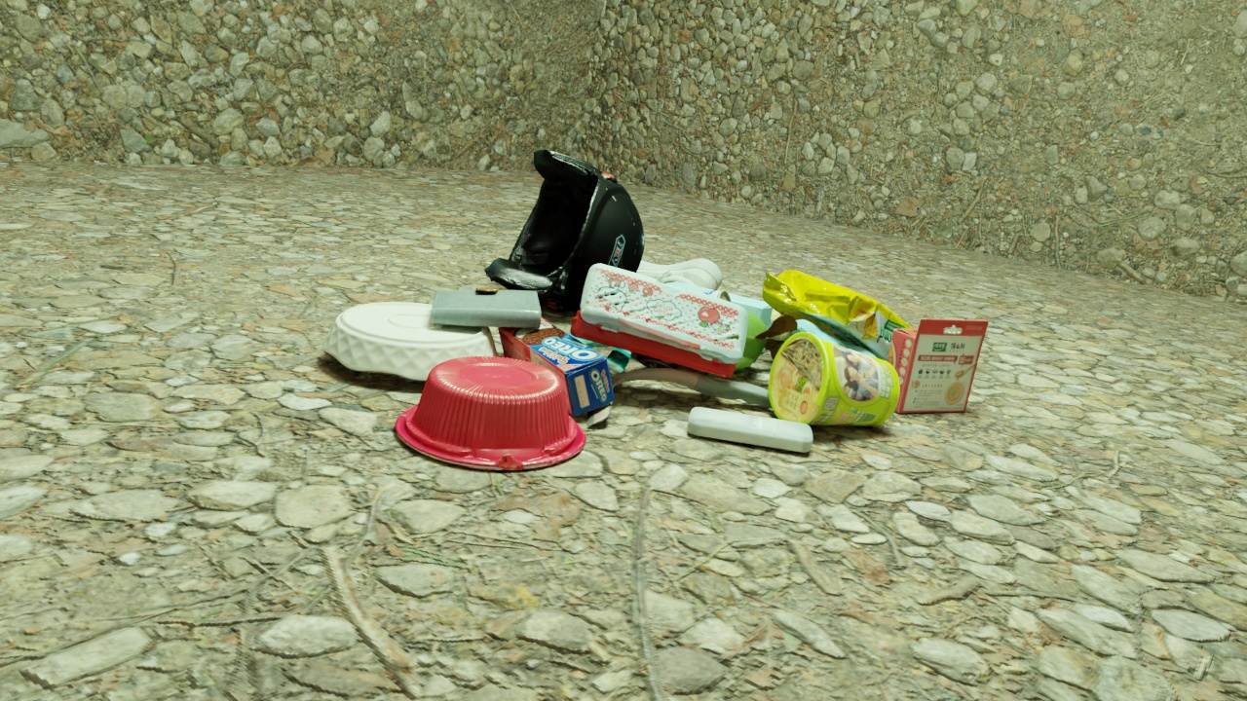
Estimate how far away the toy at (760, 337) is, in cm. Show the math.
Endpoints: (640, 362), (797, 323)
Actual size: about 22.2 cm
Apparent size = sqrt((797 - 640)^2 + (362 - 323)^2) = 162 px
Focal length: about 890 px
Distance from the camera = focal length * actual size / apparent size = 890 * 22.2 / 162 = 122.0 cm
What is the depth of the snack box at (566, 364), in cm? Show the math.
Endpoints: (504, 327), (606, 417)
Actual size: about 16.0 cm
Apparent size = sqrt((606 - 504)^2 + (417 - 327)^2) = 136 px
Distance from the camera = focal length * actual size / apparent size = 890 * 16.0 / 136 = 104.7 cm
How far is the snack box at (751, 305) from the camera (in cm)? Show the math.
Endpoints: (674, 281), (749, 365)
Actual size: about 17.2 cm
Apparent size = sqrt((749 - 674)^2 + (365 - 281)^2) = 113 px
Distance from the camera = focal length * actual size / apparent size = 890 * 17.2 / 113 = 135.5 cm
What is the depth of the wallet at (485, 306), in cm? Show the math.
Endpoints: (431, 306), (541, 310)
Actual size: about 13.5 cm
Apparent size = sqrt((541 - 431)^2 + (310 - 306)^2) = 110 px
Distance from the camera = focal length * actual size / apparent size = 890 * 13.5 / 110 = 109.2 cm
